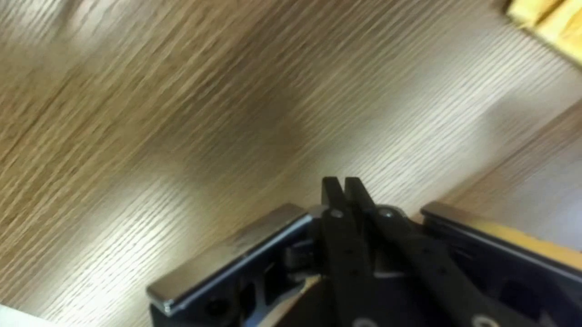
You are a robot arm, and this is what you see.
**Can you tell how far the cloth located at (557, 25) is from the camera, in centimeters? A rough figure will do.**
~17 centimeters

**How far is the spot at pixel (87, 200) to the cloth located at (557, 25), in centimeters? A rough figure will do.**
~27 centimeters

**Depth of the spot at pixel (335, 213) from the viewer, in centimeters? A rough figure will do.**
~13 centimeters

